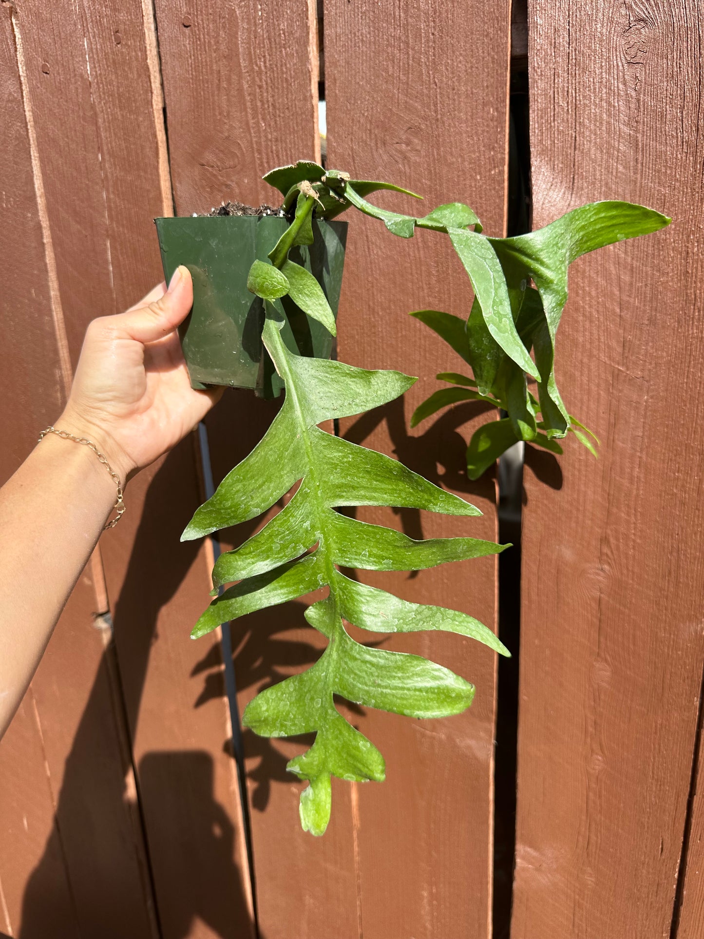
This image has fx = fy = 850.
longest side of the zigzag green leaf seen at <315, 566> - 240 mm
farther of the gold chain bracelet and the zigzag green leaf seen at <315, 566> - The gold chain bracelet
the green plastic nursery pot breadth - 85 mm
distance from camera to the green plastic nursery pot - 416 mm
